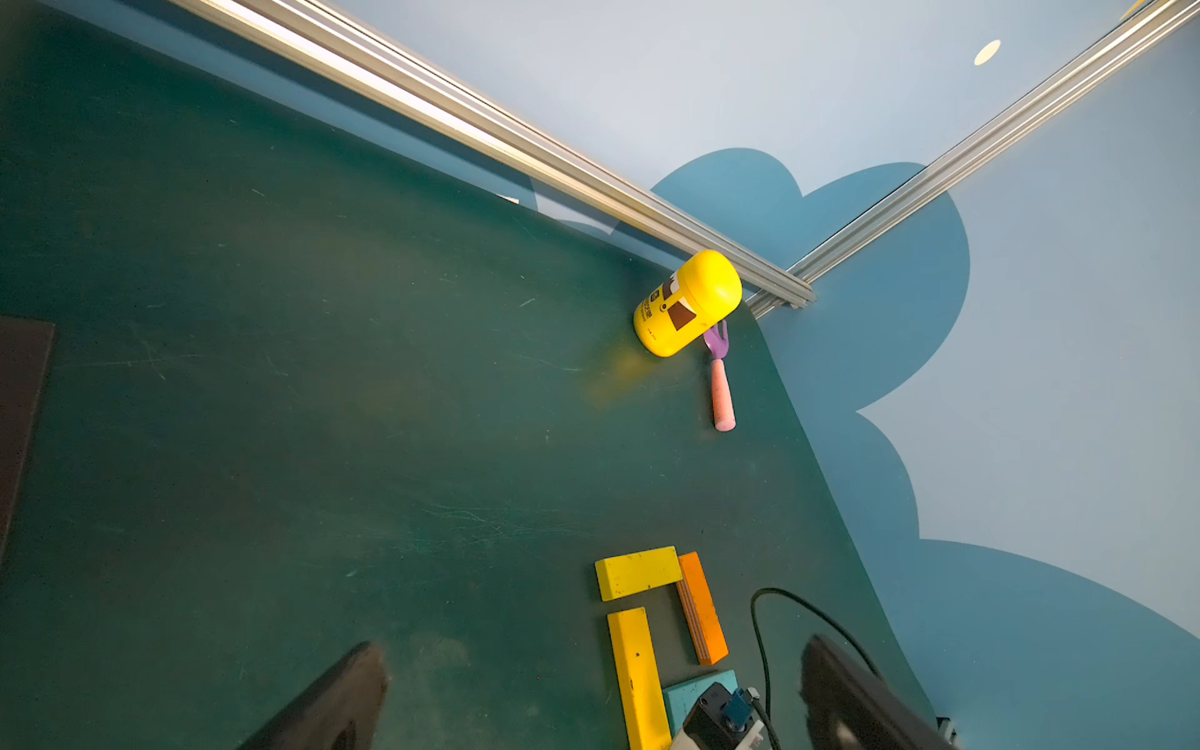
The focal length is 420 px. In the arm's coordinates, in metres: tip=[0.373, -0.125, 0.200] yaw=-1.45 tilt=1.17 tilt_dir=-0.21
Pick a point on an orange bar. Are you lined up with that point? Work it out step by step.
Orange bar: pixel (694, 587)
Where the gripper would land, going straight down: (372, 673)
Offset right in the picture ≈ 0.248 m
Offset up in the picture ≈ 0.066 m
Picture right, in the arm's axes = (cos(yaw), sin(yaw)) = (cos(-1.45), sin(-1.45)) = (0.121, -0.993)
Picture up, in the arm's axes = (-sin(yaw), cos(yaw)) = (0.993, 0.121)
Move = offset right · picture right + offset up · picture up = 0.248 · (0.121, -0.993) + 0.066 · (0.993, 0.121) = (0.096, -0.238) m
Goal = tip + move = (0.373, -0.125) + (0.096, -0.238) = (0.469, -0.363) m
Length of the move = √(0.096² + (-0.238)²) = 0.257 m
Lined up (within 0.02 m)? 0.257 ≥ 0.02, so no
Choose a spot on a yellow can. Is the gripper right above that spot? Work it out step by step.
Yellow can: pixel (697, 295)
Where the gripper would land, going straight down: (372, 673)
Offset right in the picture ≈ 0.208 m
Offset up in the picture ≈ 0.312 m
Picture right, in the arm's axes = (cos(yaw), sin(yaw)) = (cos(-1.45), sin(-1.45)) = (0.121, -0.993)
Picture up, in the arm's axes = (-sin(yaw), cos(yaw)) = (0.993, 0.121)
Move = offset right · picture right + offset up · picture up = 0.208 · (0.121, -0.993) + 0.312 · (0.993, 0.121) = (0.335, -0.169) m
Goal = tip + move = (0.373, -0.125) + (0.335, -0.169) = (0.708, -0.294) m
Length of the move = √(0.335² + (-0.169)²) = 0.375 m
Lined up (within 0.02 m)? 0.375 ≥ 0.02, so no
